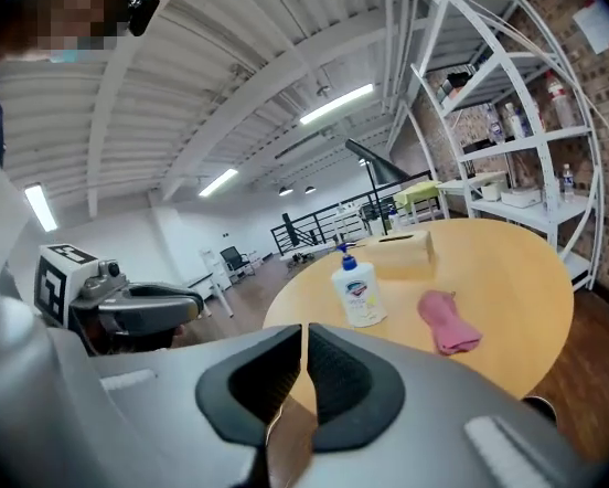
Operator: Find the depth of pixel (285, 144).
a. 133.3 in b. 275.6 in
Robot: a
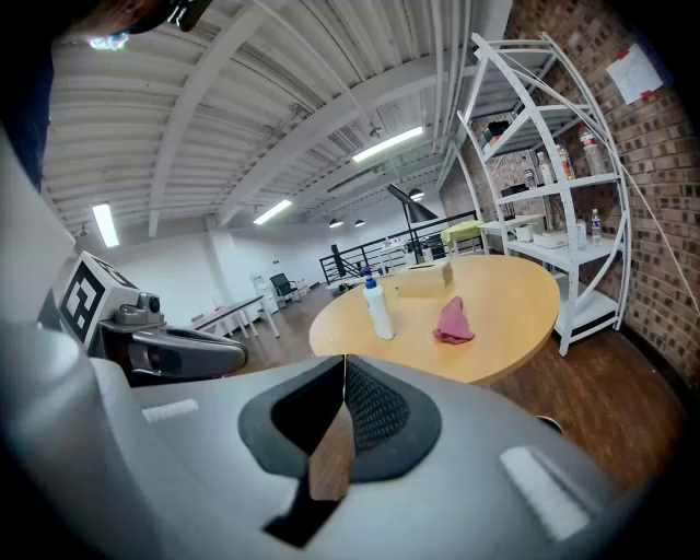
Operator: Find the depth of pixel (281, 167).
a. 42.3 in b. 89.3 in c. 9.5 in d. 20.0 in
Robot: b
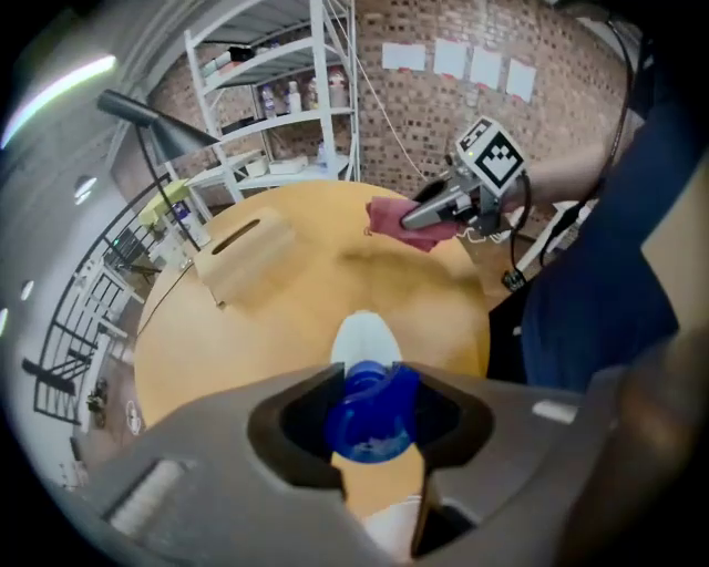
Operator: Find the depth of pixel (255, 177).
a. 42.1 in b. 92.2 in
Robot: a
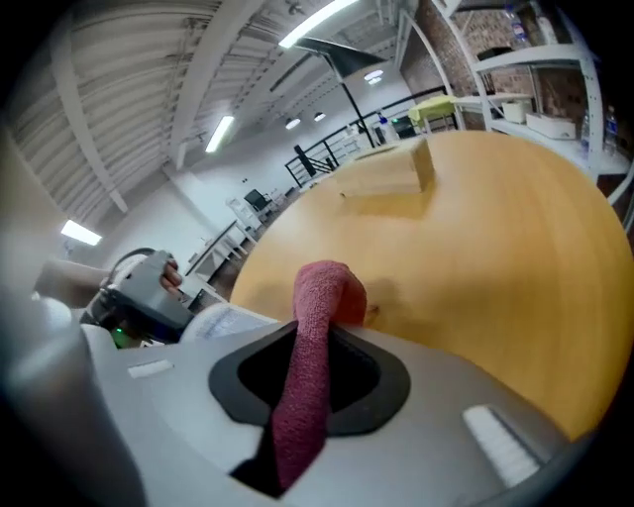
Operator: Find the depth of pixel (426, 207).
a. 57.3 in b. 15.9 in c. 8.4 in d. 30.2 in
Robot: c
